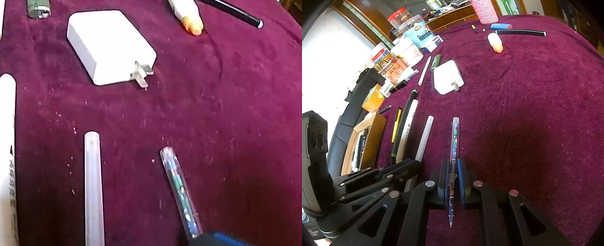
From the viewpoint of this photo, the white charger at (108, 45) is 18 cm away.
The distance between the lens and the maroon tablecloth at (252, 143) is 21 cm.
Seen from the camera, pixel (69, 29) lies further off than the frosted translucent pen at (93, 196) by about 7 cm.
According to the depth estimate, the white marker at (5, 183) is 11 cm from the camera.
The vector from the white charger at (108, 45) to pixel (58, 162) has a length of 9 cm.
